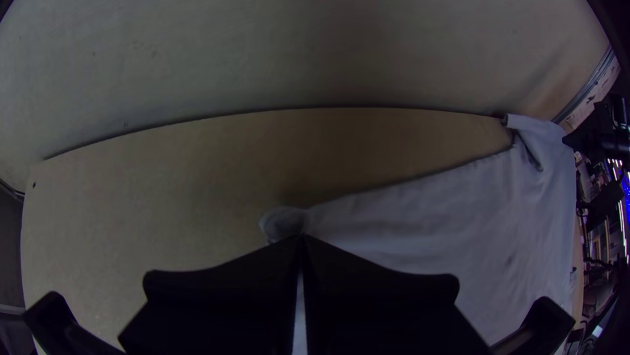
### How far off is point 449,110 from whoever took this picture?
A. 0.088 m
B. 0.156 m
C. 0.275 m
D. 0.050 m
C. 0.275 m

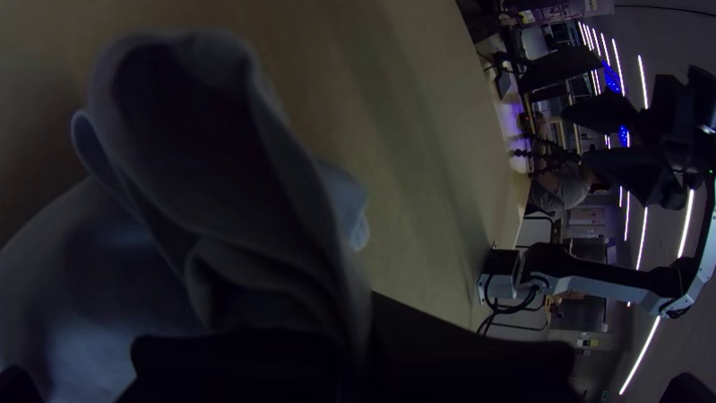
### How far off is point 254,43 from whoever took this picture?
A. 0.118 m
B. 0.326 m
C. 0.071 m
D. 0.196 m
D. 0.196 m

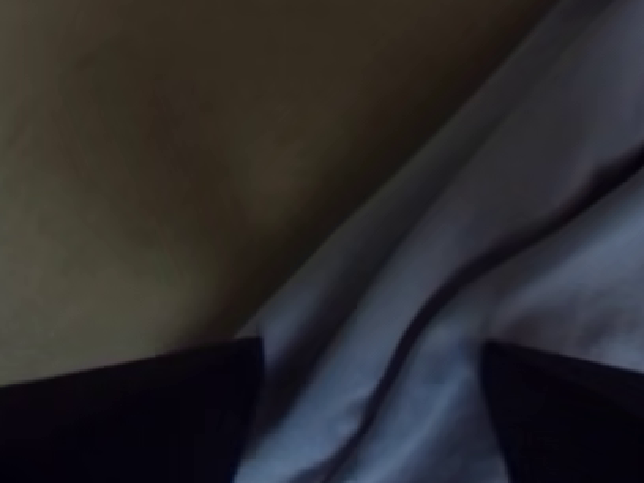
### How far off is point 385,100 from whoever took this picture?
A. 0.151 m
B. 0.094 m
A. 0.151 m

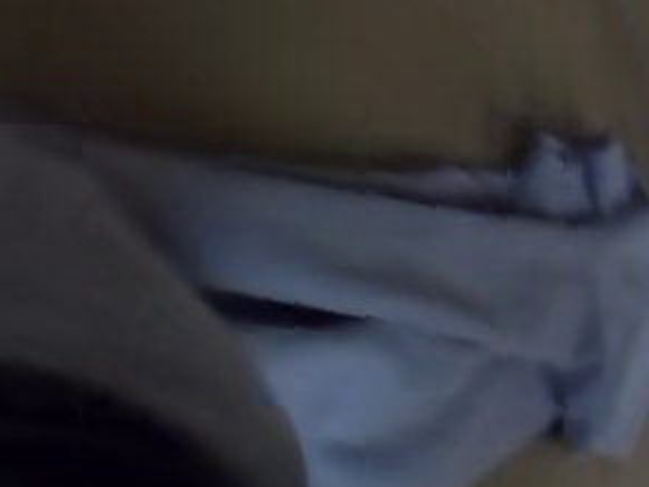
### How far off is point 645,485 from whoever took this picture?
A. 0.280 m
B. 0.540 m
B. 0.540 m

